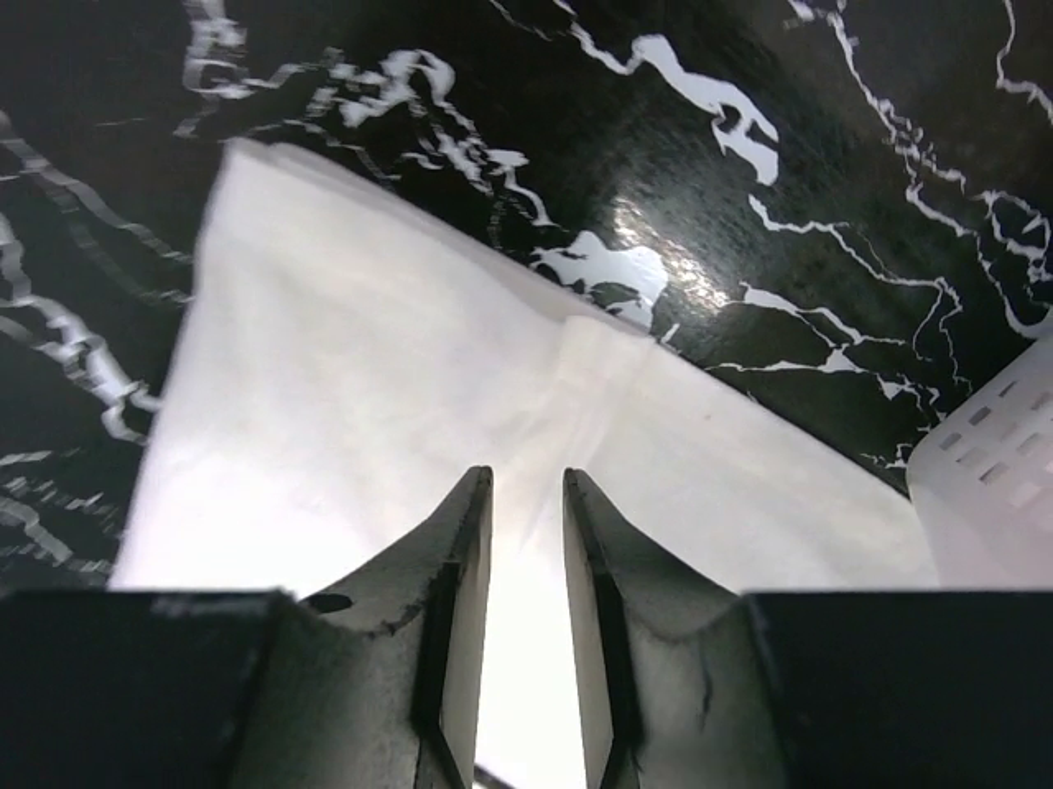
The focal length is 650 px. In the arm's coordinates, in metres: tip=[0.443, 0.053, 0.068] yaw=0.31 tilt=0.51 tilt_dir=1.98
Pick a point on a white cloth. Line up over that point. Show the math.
White cloth: pixel (367, 354)
Spot straight below the gripper: (538, 394)
Error right in the image ≈ -0.053 m
Error up in the image ≈ 0.014 m
Image right, in the arm's axes = (cos(yaw), sin(yaw)) = (cos(0.31), sin(0.31)) = (0.952, 0.305)
Image up, in the arm's axes = (-sin(yaw), cos(yaw)) = (-0.305, 0.952)
Move = error right × image right + error up × image up = -0.053 × (0.952, 0.305) + 0.014 × (-0.305, 0.952) = (-0.055, -0.003) m
Goal = tip + move = (0.443, 0.053) + (-0.055, -0.003) = (0.388, 0.050) m
Length of the move = √((-0.055)² + (-0.003)²) = 0.055 m
Lined up before moving (within 0.02 m)? 0.055 ≥ 0.02, so no
